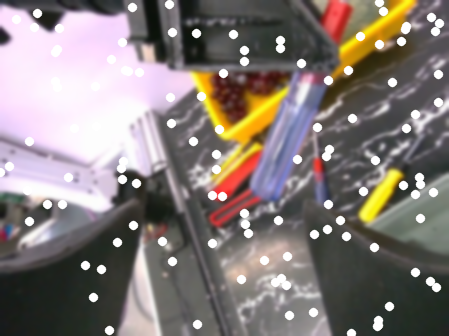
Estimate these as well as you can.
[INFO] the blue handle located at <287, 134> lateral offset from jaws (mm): right by 39
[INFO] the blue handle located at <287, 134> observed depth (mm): 168
